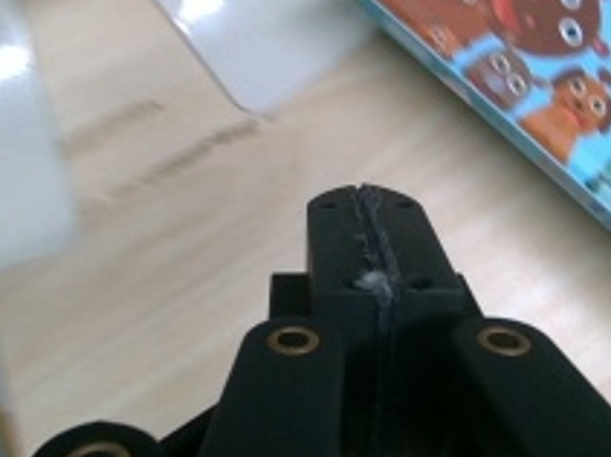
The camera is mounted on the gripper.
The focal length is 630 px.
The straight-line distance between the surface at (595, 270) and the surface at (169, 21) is 19.8 centimetres.
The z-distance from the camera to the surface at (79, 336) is 22.1 centimetres.
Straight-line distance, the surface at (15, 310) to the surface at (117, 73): 9.4 centimetres.
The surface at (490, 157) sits 25.7 centimetres from the camera.
